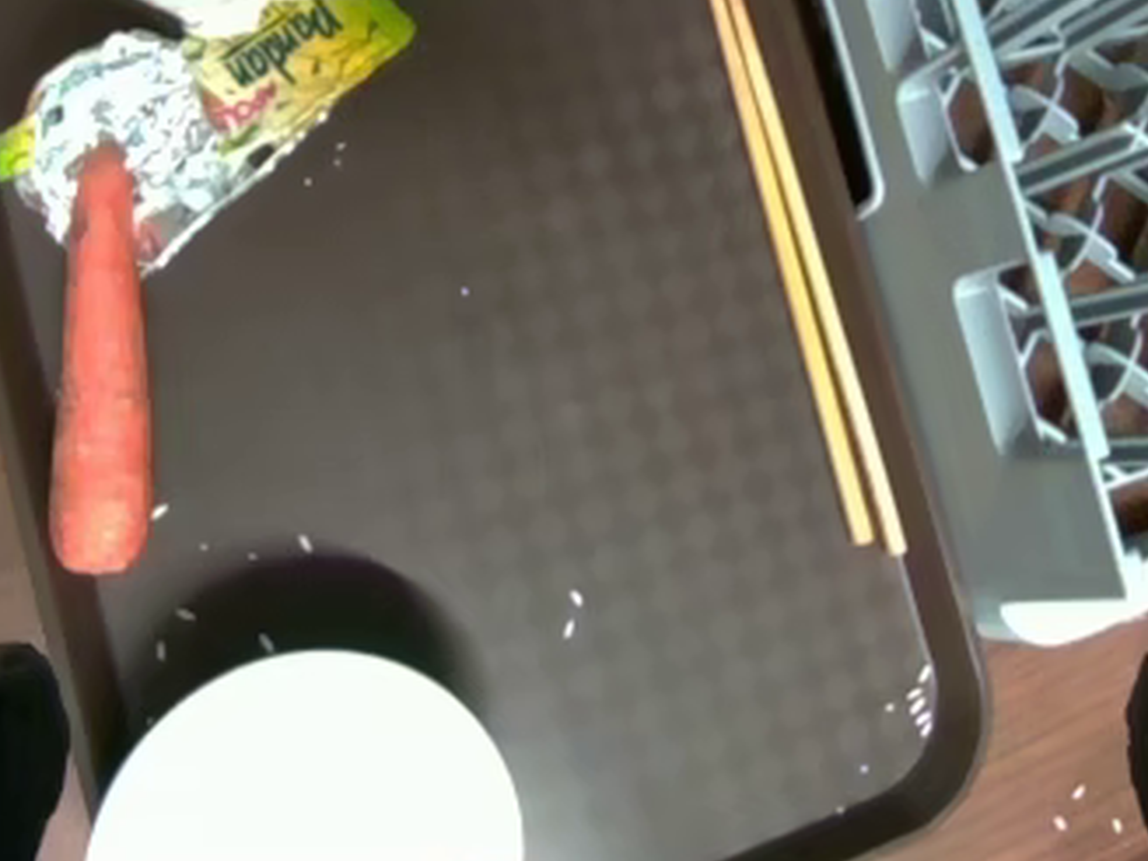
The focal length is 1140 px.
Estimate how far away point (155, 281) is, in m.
0.373
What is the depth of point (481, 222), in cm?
40.3
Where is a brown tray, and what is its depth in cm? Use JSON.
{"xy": [481, 376], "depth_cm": 39.5}
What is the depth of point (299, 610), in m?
0.369
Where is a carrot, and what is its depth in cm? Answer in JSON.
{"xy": [99, 446], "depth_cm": 33.8}
